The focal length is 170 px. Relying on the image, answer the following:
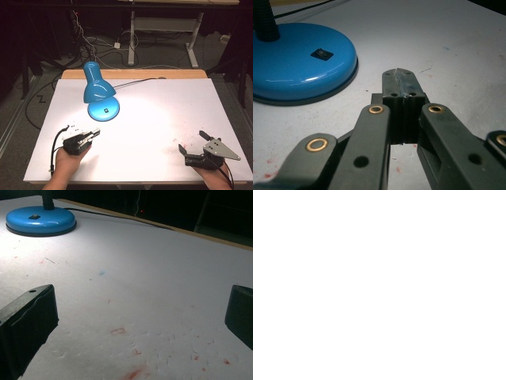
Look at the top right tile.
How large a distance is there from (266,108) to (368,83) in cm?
11.1

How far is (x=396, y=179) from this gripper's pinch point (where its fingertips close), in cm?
8.2

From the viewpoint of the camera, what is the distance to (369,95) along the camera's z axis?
0.20m

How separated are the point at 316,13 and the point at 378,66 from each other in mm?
193

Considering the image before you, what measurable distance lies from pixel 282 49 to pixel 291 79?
0.178 ft

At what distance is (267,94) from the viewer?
174 mm

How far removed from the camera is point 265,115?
17.0 cm

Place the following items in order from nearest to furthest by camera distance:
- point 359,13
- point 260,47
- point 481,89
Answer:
point 260,47 < point 481,89 < point 359,13

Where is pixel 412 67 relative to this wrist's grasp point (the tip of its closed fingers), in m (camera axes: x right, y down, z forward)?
(0.040, -0.036, 0.143)

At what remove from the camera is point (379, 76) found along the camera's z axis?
0.751 ft

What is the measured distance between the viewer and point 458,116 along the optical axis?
0.640 feet

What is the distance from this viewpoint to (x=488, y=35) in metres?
0.36

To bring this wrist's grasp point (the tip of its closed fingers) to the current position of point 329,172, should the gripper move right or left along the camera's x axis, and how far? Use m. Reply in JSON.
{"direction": "left", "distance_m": 0.025}

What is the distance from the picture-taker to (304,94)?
0.586 feet

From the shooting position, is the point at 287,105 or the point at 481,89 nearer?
the point at 287,105

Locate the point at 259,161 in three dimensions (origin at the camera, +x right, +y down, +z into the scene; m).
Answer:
(-0.096, 0.054, 0.141)

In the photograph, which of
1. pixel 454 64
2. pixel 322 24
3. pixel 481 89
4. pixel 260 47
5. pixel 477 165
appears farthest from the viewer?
pixel 322 24

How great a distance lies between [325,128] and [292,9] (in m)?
0.28

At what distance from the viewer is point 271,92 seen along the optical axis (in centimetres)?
17.2

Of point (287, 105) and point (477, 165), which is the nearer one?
point (477, 165)

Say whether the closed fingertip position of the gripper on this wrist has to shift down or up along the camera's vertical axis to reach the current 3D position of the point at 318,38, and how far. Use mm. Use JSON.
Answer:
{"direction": "up", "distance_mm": 70}

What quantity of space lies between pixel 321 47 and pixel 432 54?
0.17m

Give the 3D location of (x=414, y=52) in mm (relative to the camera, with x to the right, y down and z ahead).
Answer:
(58, -69, 279)

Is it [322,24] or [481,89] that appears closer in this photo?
[481,89]

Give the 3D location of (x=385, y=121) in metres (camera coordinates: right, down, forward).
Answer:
(0.002, 0.010, 0.067)

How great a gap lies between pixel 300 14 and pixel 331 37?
0.454 ft
